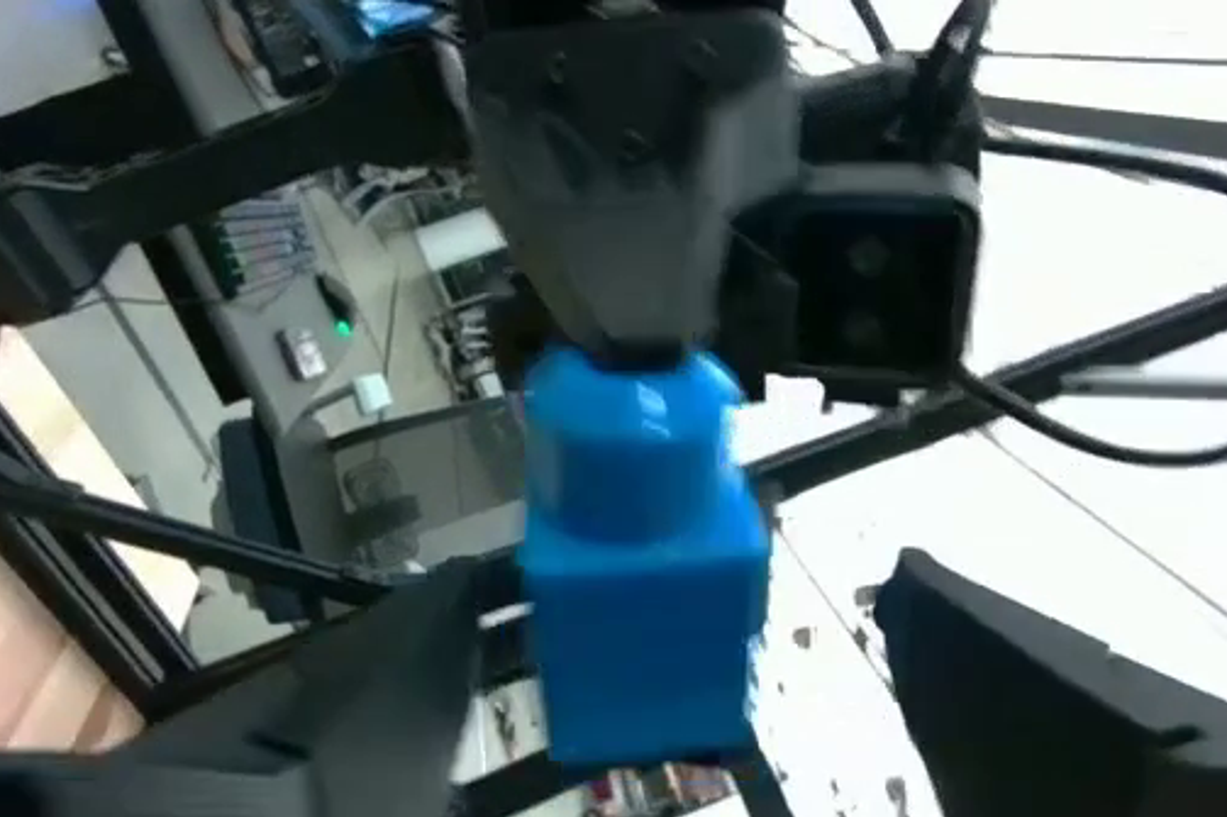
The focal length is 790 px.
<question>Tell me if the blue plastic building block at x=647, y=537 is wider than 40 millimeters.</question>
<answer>no</answer>
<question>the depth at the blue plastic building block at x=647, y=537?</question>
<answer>9.5 centimeters</answer>
